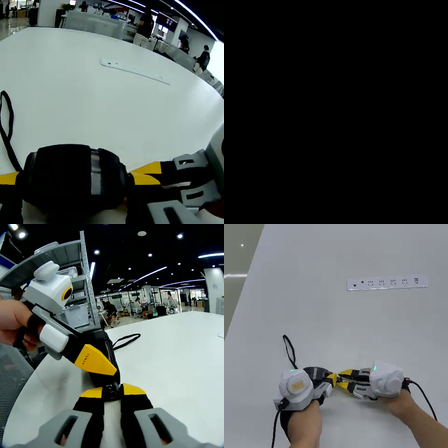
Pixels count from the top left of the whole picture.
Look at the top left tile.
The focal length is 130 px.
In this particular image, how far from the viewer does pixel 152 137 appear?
23.7cm

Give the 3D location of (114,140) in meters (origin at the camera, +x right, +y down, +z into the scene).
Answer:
(0.004, 0.043, 0.200)

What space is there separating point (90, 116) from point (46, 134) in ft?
0.263

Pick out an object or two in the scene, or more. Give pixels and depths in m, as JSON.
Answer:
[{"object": "tape measure", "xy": [74, 177], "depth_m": 0.074}]

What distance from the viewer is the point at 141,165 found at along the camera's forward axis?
18.4cm

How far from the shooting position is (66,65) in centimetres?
32.6

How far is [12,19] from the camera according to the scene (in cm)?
321.0

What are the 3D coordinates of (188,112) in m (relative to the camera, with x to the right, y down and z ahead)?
(0.263, -0.001, 0.387)

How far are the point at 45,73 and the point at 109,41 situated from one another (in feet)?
1.985

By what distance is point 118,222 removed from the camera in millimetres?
114

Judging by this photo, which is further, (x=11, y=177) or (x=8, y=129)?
(x=8, y=129)

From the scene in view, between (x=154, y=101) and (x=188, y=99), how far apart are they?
0.844 feet

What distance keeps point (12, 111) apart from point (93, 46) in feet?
1.581

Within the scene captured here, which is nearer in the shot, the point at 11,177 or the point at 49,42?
the point at 11,177

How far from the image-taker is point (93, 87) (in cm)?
28.4

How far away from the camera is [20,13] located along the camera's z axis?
3250 millimetres

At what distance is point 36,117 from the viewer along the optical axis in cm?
17.6
